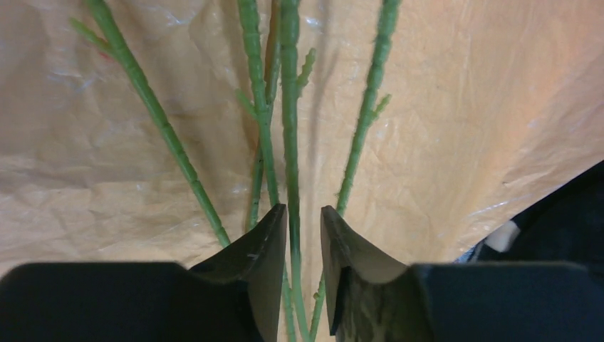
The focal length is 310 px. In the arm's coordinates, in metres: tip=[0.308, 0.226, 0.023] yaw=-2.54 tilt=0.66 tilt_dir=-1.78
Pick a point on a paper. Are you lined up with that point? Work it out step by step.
Paper: at (485, 133)
Going straight down, the gripper lands at: (290, 200)
Gap right in the picture: about 0.175 m
Gap up in the picture: about 0.006 m
Picture right, in the arm's axes = (cos(yaw), sin(yaw)) = (cos(-2.54), sin(-2.54)) = (-0.824, -0.566)
Picture up, in the arm's axes = (-sin(yaw), cos(yaw)) = (0.566, -0.824)
Move = gap right * picture right + gap up * picture up = 0.175 * (-0.824, -0.566) + 0.006 * (0.566, -0.824) = (-0.141, -0.104) m
Goal = tip + move = (0.308, 0.226) + (-0.141, -0.104) = (0.167, 0.122) m
Distance to move = sqrt((-0.141)^2 + (-0.104)^2) = 0.175 m
Lined up (within 0.02 m)? 0.175 >= 0.02, so no
